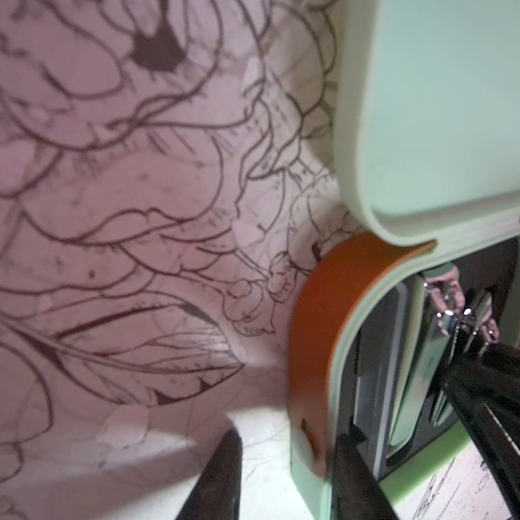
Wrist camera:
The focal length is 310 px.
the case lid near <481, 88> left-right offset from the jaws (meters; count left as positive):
-0.041
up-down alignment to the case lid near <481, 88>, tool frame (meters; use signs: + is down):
-0.091
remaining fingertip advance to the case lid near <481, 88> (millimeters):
13
